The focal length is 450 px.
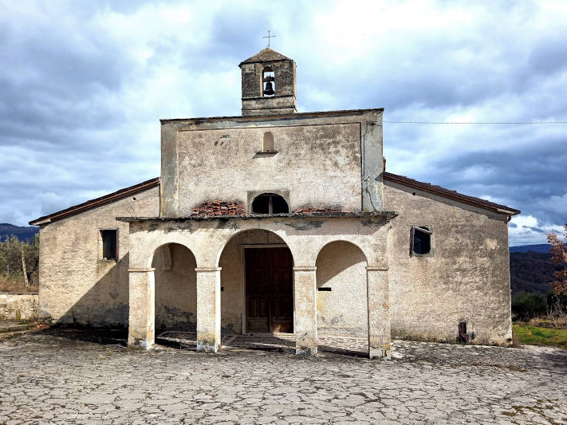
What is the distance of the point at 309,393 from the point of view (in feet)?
24.8

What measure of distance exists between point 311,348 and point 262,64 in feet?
30.1

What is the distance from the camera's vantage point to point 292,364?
982 centimetres

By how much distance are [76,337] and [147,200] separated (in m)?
4.52

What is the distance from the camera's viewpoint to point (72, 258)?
14728 mm

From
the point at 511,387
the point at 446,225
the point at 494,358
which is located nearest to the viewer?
the point at 511,387

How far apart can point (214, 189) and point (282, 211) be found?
2.20 meters

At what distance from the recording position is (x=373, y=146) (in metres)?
13.2

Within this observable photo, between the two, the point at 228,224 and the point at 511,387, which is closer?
the point at 511,387

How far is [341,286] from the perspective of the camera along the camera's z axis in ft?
42.9

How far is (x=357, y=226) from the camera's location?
1081 cm

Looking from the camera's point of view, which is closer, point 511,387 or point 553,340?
point 511,387

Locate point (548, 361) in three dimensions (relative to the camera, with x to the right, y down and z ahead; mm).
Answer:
(6254, 3521, 10631)

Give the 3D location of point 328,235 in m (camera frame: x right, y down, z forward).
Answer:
(1.08, 0.56, 10.91)

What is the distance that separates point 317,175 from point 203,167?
3535mm

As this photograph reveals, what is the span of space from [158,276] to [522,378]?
33.6 feet

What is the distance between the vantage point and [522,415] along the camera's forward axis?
21.8ft

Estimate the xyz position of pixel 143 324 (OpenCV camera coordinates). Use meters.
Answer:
(-3.57, 2.84, 11.43)

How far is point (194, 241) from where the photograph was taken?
11522 millimetres

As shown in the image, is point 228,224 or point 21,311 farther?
point 21,311

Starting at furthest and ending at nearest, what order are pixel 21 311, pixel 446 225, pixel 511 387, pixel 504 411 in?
pixel 21 311
pixel 446 225
pixel 511 387
pixel 504 411

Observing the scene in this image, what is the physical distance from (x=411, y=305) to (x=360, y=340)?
1735mm

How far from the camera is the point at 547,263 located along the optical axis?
39.3 m
